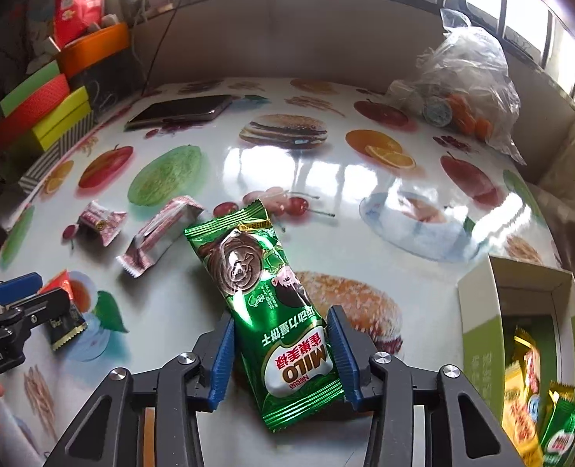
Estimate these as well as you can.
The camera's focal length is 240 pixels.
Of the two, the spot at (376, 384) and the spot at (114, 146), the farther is the spot at (114, 146).
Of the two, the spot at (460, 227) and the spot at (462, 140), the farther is the spot at (462, 140).
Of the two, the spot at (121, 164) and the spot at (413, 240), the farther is the spot at (121, 164).
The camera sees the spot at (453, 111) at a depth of 260 mm.
